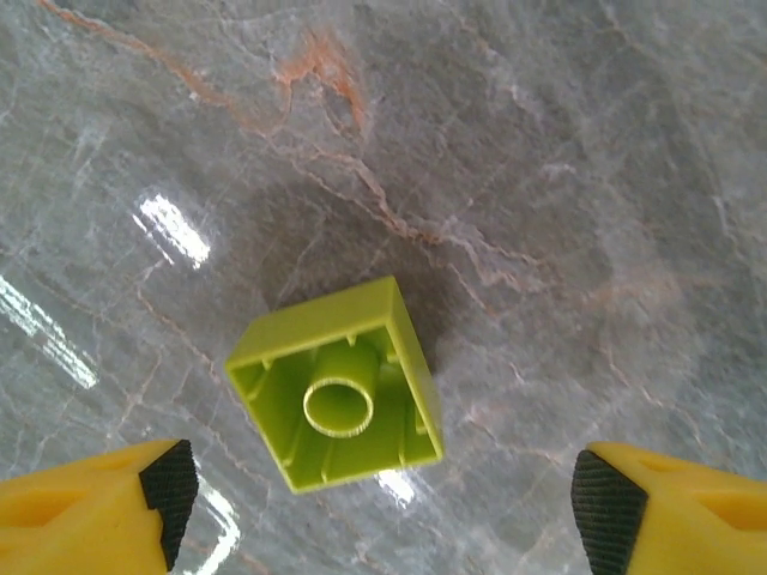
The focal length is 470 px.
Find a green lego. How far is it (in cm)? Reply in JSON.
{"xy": [328, 371], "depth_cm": 8.7}
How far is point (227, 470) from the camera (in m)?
0.124
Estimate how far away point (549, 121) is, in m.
0.086
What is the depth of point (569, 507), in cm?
12.1
